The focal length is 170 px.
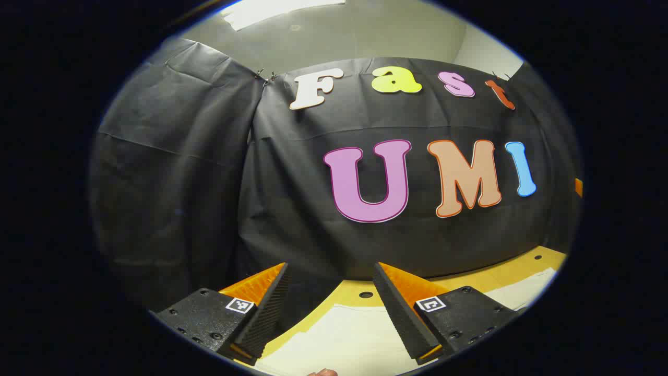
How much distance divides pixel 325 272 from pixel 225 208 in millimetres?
501

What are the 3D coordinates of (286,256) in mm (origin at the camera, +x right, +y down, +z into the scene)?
(-181, 286, 587)

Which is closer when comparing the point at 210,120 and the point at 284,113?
the point at 210,120

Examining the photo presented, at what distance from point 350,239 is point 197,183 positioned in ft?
1.982

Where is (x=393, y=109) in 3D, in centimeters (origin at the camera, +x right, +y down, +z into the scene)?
(24.4, -37.7, 57.5)

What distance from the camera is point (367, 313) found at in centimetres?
37.2

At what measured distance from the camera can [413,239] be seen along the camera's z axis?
0.493m

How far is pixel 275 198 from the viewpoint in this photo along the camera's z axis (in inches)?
24.29

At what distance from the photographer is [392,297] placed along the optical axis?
0.266 feet

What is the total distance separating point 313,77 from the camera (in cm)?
71.5

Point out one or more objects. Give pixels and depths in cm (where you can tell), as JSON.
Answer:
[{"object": "pale trousers", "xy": [344, 339]}, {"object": "cloth wall", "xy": [292, 208], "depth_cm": 60.4}]

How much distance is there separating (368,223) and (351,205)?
0.089m

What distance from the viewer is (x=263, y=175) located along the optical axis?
641 millimetres

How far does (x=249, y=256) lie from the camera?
59.0 cm

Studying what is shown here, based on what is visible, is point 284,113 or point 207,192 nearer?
point 207,192

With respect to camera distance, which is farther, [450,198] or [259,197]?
[259,197]

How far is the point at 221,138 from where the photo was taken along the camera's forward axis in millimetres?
569

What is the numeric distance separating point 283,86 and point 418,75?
0.747 metres
